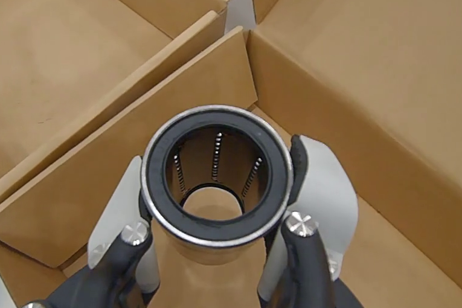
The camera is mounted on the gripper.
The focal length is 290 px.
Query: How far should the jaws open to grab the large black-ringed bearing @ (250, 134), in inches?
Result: I'd estimate 2.0 inches.
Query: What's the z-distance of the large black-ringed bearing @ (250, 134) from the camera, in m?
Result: 0.103 meters, roughly.
